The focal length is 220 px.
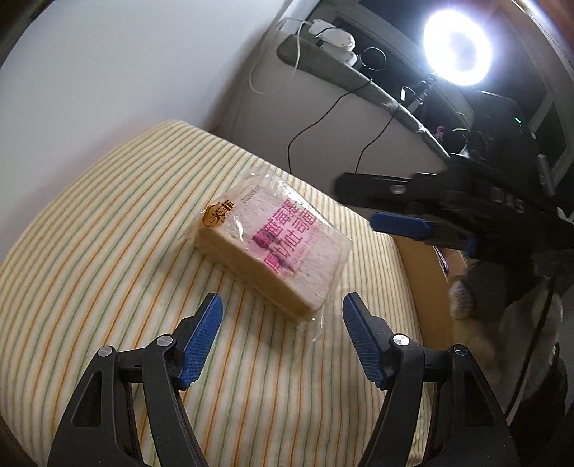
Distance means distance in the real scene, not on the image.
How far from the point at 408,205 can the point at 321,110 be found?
19.49 inches

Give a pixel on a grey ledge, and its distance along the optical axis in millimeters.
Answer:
[340,72], 408 millimeters

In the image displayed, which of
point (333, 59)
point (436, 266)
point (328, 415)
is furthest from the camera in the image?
point (333, 59)

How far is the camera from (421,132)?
0.456 m

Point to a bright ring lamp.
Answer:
(455, 52)

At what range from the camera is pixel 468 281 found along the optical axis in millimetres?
111

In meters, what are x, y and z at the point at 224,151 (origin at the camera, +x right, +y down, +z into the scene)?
(-0.071, -0.106, 0.249)

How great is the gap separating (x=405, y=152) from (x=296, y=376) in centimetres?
60.6

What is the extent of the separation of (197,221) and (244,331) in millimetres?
82

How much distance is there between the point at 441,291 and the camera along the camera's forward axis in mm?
222

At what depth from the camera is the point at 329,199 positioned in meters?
0.302

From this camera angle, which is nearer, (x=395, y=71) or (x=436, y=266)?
(x=436, y=266)

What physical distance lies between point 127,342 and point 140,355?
0.047m

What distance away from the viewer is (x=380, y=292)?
23.6 centimetres

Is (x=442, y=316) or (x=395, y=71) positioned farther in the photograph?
(x=395, y=71)

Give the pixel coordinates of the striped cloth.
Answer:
(90, 252)

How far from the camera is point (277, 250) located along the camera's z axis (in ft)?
0.504

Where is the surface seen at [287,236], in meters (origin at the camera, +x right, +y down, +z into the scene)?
(0.003, -0.001, 0.161)

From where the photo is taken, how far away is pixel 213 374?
111mm

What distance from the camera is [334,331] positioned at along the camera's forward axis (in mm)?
174
